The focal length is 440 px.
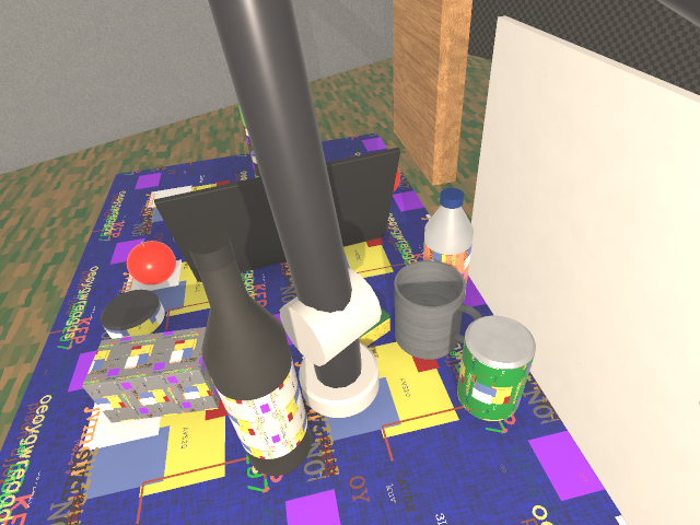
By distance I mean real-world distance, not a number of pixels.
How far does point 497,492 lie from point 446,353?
0.181 meters

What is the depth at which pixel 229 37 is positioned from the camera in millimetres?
312

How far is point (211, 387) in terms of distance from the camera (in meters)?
0.544

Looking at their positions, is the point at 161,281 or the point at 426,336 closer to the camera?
the point at 426,336

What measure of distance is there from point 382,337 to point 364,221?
214mm

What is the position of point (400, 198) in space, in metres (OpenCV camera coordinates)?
(0.105, -0.132, 0.907)

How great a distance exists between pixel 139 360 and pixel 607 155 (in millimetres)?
820

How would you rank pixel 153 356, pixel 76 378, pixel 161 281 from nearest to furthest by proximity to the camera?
pixel 153 356, pixel 76 378, pixel 161 281

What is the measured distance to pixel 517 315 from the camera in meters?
1.242

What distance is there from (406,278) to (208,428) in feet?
1.041

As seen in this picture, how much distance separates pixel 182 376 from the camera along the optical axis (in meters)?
0.512

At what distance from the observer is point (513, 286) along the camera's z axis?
4.048ft

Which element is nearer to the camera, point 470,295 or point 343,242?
point 470,295

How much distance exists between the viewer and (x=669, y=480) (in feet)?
2.583

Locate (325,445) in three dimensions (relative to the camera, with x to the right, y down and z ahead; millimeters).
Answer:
(-29, 214, 513)

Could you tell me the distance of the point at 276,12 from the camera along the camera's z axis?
305 millimetres

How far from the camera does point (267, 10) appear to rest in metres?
0.302

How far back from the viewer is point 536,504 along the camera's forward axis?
44.9cm

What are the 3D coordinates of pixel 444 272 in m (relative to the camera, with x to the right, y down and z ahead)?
(0.129, 0.014, 0.599)

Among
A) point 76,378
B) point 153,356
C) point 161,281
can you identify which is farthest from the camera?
point 161,281

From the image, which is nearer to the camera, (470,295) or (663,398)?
(470,295)

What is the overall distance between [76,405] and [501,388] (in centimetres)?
53.9

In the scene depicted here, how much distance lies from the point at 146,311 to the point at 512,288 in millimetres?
963
